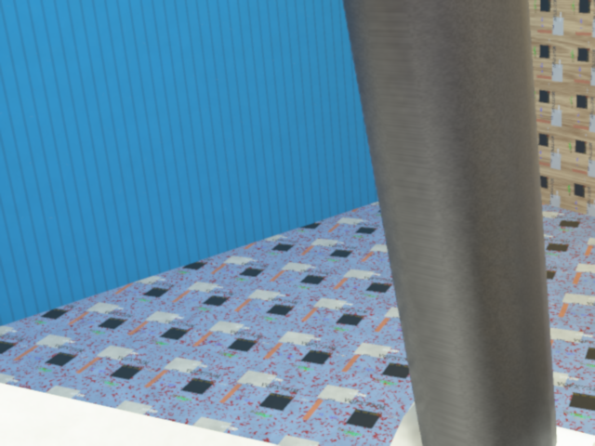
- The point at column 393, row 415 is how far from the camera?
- 7.3 feet
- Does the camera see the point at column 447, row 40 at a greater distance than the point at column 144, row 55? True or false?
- False
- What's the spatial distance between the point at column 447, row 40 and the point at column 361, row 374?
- 7.4 feet
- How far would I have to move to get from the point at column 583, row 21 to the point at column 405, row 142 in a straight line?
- 10.7 feet
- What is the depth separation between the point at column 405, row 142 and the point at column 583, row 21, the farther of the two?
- 9.8 feet
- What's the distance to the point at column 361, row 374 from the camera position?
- 8.0 feet
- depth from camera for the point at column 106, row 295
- 10.4 feet
